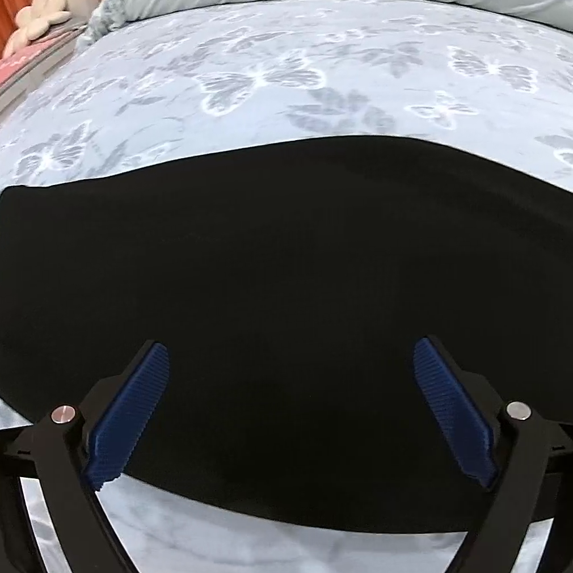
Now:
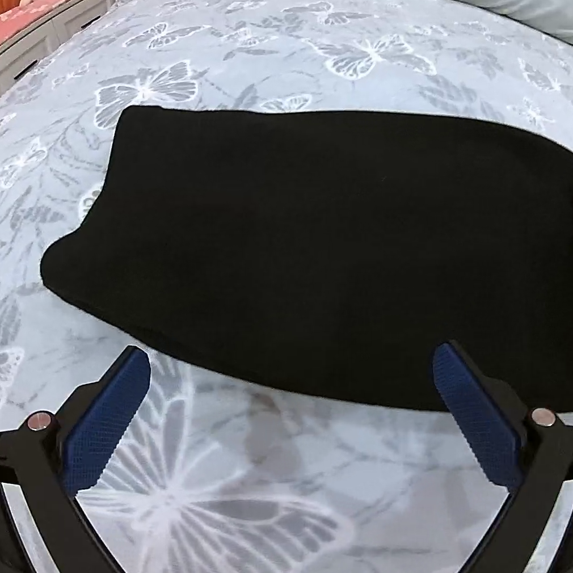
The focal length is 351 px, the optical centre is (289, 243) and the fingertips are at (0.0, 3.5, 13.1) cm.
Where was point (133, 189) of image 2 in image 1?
[11, 262]
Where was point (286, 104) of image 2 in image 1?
[143, 158]
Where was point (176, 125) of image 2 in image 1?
[33, 203]
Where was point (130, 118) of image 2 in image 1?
[3, 200]
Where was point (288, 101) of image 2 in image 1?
[146, 155]
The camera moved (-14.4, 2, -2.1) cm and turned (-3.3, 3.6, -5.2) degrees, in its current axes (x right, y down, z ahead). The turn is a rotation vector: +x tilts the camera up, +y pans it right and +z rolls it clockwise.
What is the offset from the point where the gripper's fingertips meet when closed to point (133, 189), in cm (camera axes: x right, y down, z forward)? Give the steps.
Same point in image 1: (11, 262)
Lens distortion: too large to triangulate
Depth ≈ 22.4 cm
Right of the camera ≈ -10.8 cm
Down from the camera ≈ -3.7 cm
Offset = (right, down, depth) − fingertips = (-10.8, -3.7, 22.4) − (0.0, 3.5, 13.1) = (-10.8, -7.2, 9.3) cm
Between the fingers? no
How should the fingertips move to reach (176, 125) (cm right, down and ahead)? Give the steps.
Same point in image 1: (33, 203)
Lens distortion: too large to triangulate
Depth ≈ 23.9 cm
Right of the camera ≈ -8.3 cm
Down from the camera ≈ -8.7 cm
Offset = (right, down, depth) − fingertips = (-8.3, -8.7, 23.9) − (0.0, 3.5, 13.1) = (-8.3, -12.2, 10.8) cm
Between the fingers? no
